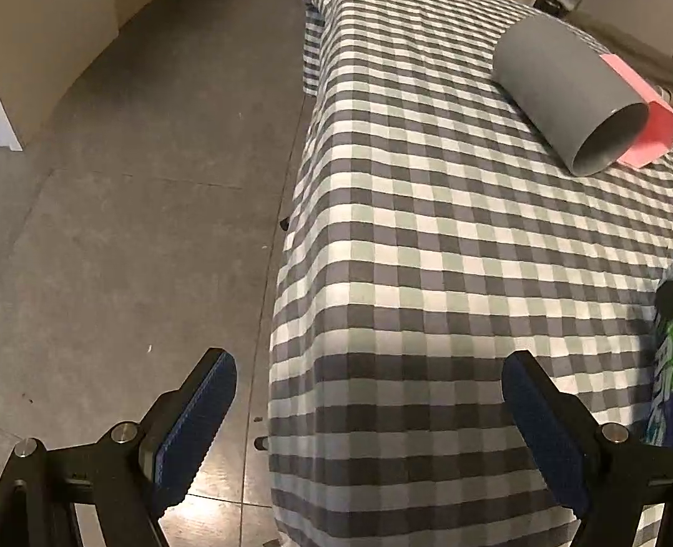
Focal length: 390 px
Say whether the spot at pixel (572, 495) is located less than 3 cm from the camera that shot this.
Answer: no
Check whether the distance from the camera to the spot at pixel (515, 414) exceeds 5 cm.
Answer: yes
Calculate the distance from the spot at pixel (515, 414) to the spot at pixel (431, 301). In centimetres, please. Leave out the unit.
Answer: 6.2
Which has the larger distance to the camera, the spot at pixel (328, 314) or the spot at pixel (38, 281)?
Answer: spot at pixel (38, 281)
